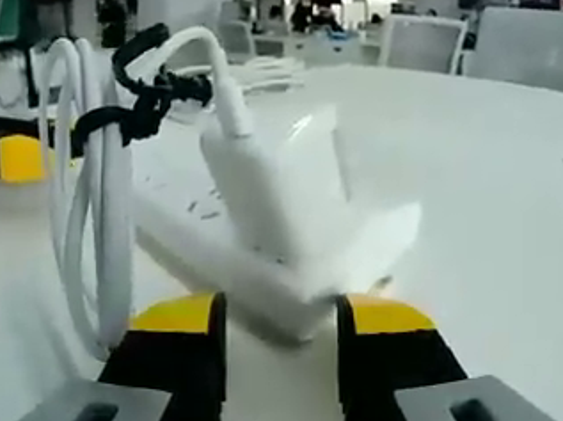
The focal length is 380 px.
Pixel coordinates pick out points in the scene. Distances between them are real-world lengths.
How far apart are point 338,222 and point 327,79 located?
25.11 inches

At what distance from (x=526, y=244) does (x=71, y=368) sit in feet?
0.700

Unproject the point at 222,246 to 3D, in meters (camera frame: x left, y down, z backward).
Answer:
(0.022, 0.014, -0.143)

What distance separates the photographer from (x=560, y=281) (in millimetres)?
141

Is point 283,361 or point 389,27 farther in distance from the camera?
point 389,27

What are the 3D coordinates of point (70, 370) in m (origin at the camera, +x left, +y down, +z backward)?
(0.071, 0.058, -0.107)

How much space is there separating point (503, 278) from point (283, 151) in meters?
0.119

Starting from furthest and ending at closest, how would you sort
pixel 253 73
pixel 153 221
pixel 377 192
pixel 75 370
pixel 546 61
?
1. pixel 546 61
2. pixel 253 73
3. pixel 377 192
4. pixel 153 221
5. pixel 75 370

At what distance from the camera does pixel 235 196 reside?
0.125 m

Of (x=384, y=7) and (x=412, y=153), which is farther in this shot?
(x=384, y=7)

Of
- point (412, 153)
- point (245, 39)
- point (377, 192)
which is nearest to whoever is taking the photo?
point (377, 192)

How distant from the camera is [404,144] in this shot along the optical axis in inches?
13.14

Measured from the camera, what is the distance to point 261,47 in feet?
10.428

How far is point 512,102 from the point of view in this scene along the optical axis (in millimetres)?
526

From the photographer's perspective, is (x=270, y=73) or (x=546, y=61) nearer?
(x=270, y=73)

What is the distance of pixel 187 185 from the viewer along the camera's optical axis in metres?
0.197

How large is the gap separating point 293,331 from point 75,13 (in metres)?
5.925

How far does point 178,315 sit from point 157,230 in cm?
8.9

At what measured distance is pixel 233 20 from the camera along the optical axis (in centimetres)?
325.5

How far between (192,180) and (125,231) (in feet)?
0.380

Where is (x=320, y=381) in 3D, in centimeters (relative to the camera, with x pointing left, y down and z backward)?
(-1.2, 5.6, -11.3)

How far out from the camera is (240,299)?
139 millimetres

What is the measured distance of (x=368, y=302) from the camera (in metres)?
0.105
